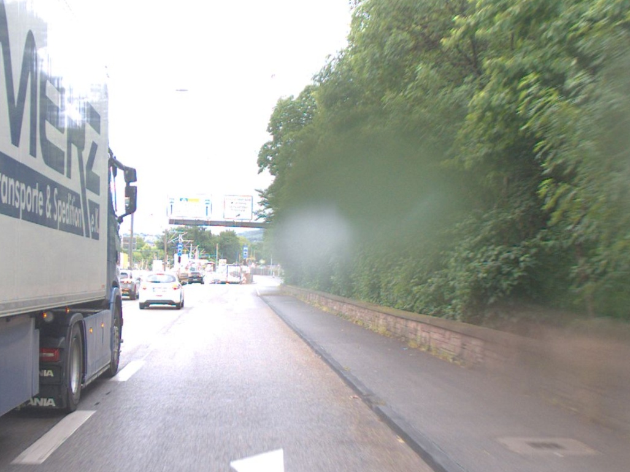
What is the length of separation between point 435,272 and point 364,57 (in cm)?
496

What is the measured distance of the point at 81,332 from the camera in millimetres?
10715

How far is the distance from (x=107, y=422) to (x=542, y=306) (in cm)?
973

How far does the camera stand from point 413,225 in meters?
25.0

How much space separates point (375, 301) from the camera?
2853 centimetres

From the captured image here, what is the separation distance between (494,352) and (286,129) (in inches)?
1905

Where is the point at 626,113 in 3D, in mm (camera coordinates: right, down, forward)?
(3841, -1447, 12535)

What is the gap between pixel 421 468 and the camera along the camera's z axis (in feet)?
25.6

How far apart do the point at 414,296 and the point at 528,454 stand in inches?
620

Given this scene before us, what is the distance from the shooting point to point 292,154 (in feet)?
201

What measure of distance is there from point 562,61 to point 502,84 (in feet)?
2.96

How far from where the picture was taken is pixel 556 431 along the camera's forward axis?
9333mm

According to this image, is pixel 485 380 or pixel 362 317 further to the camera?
pixel 362 317

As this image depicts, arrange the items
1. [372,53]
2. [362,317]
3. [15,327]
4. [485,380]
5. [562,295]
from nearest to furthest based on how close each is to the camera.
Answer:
[15,327] < [485,380] < [562,295] < [372,53] < [362,317]

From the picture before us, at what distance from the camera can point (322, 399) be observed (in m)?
11.9

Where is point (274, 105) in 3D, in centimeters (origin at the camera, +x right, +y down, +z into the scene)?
(-257, -781, 6270)

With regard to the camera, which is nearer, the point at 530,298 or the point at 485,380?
the point at 485,380

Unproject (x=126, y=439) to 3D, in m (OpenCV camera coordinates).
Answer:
(-1.73, 1.79, 8.97)

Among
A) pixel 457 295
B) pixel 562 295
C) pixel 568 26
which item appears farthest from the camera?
pixel 457 295

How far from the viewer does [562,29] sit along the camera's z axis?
1472cm

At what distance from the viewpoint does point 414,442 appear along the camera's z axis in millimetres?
9011

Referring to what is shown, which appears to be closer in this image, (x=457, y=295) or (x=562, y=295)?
(x=562, y=295)

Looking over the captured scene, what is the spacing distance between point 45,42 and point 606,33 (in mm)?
7825
